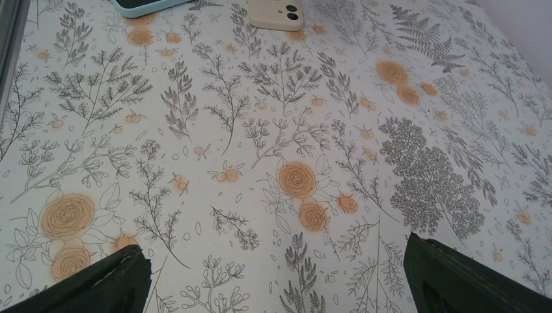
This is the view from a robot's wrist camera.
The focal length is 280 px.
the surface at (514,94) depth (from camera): 41 centimetres
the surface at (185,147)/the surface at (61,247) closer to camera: the surface at (61,247)
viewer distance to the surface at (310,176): 29 centimetres
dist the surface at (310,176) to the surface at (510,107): 33 centimetres
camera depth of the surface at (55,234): 22 centimetres
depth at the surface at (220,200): 26 centimetres
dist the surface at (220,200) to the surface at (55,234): 13 centimetres
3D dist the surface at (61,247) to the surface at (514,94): 58 centimetres
